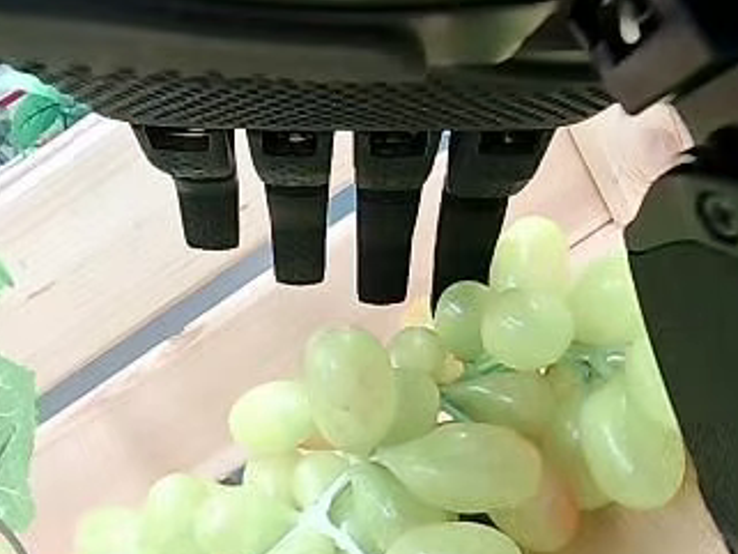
Operator: From the camera, how far is pixel (251, 290)?
Robot: 257 mm.
Operator: Camera distance of pixel (557, 481)?
Robot: 141 mm.
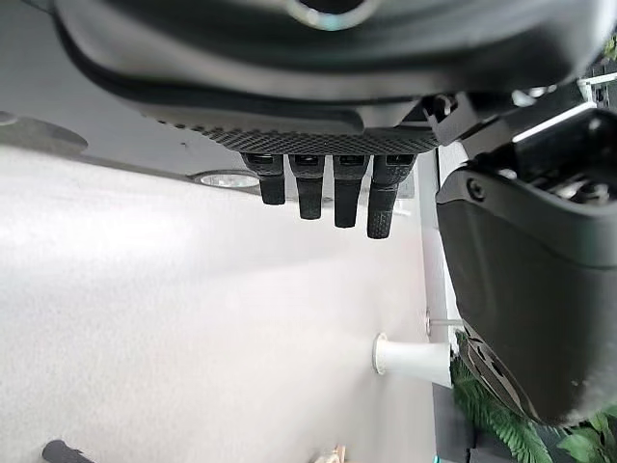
Operator: From the camera, how far is pixel (8, 118)?
Robot: 344 mm.
Operator: Camera distance of pixel (139, 197)?
Robot: 671 mm.
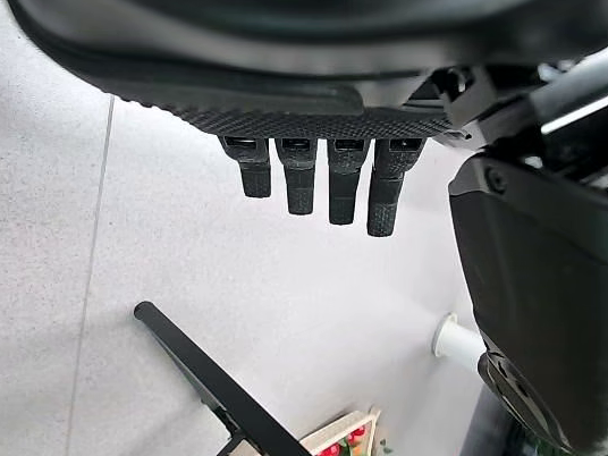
Operator: From the camera, how far is pixel (134, 138)?
Robot: 548 mm.
Operator: Camera distance of pixel (346, 133)?
Robot: 89 mm.
